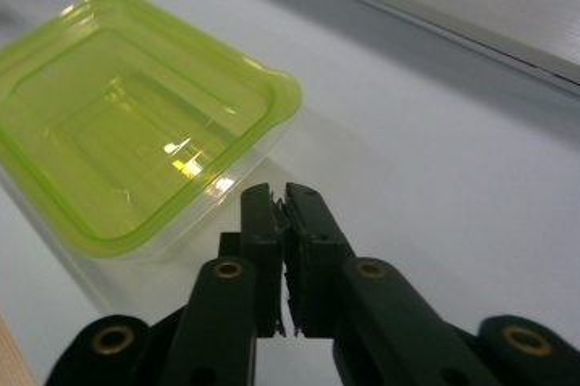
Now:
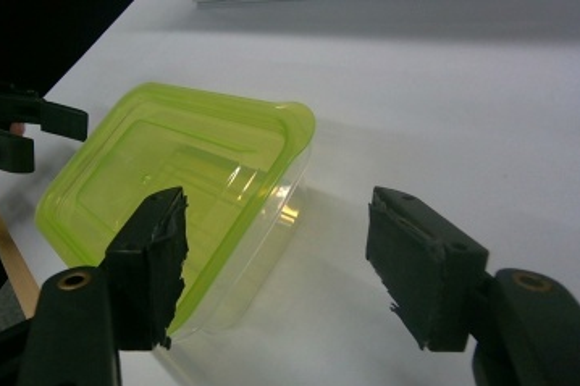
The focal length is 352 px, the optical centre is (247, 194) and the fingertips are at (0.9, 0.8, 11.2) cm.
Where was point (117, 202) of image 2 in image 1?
[67, 107]
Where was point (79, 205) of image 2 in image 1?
[15, 96]
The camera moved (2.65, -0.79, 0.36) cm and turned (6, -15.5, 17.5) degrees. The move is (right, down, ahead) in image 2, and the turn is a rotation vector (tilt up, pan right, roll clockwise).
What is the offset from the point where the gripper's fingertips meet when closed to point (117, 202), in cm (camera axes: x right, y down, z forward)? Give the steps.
In image 1: (67, 107)
Lens distortion: small
Corrected for the turn = (67, 107) rotated by (-6, 15.5, -17.5) degrees = (165, 189)
Disparity in x = 165 − 117 = 48 px
Pixels from centre = 165 − 247 = -82 px
Depth = (focal length × move right − pixels from centre × move ahead) / disparity = (352 × 2.65 − (-82) × 0.36) / 48 = (932.8 − (-29.52)) / 48 = 962.32 / 48 = 20.0 cm
Right of the camera = (x − centre x) × depth / focal length = (117 − 247) × 20.0 / 352 = -7.4 cm
Down from the camera = (y − centre y) × depth / focal length = (202 − 194) × 20.0 / 352 = 0.5 cm
Offset = (right, down, depth) − fingertips = (-7.4, 0.5, 20.0) − (0.9, 0.8, 11.2) = (-8.3, -0.3, 8.8) cm
Between the fingers? no
